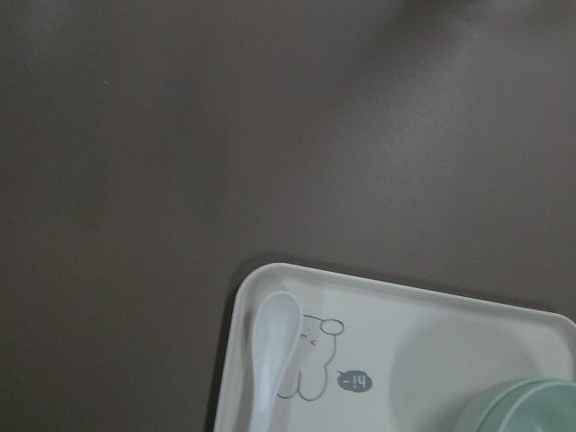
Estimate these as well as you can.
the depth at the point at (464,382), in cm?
34.6 centimeters

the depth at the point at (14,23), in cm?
32.6 centimeters

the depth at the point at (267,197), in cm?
34.2 centimeters

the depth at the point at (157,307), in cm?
31.2 centimeters

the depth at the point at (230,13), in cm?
36.3 centimeters

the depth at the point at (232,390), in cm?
30.8 centimeters

